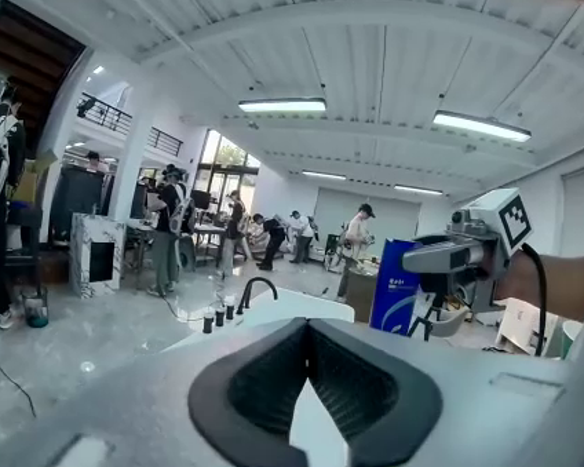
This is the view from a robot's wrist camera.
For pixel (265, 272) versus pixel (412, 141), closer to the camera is pixel (412, 141).
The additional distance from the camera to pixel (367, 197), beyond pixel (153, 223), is 7.2ft.
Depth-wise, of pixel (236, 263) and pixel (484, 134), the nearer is pixel (484, 134).
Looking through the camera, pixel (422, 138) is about 8.4ft away.
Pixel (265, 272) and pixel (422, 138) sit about 12.5ft from each other.
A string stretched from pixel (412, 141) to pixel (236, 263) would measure 13.7ft.
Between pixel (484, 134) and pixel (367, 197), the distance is 9.0ft.
